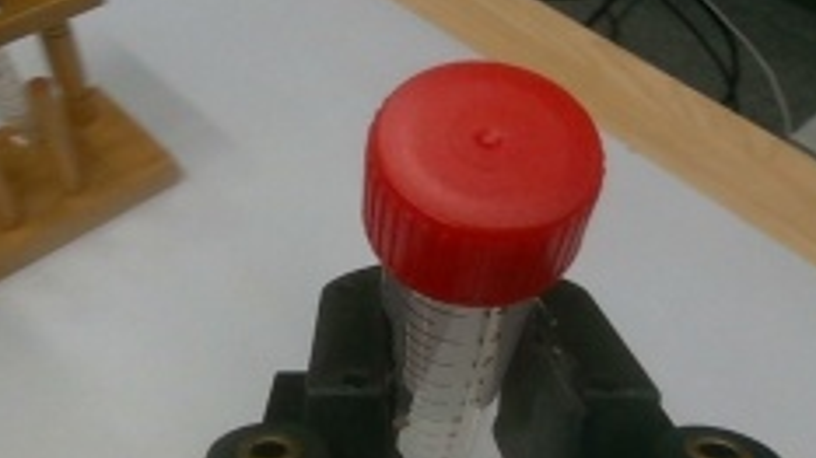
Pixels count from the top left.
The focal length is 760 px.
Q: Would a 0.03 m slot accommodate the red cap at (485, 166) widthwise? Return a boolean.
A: True
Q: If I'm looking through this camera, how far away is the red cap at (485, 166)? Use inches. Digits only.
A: 2.3
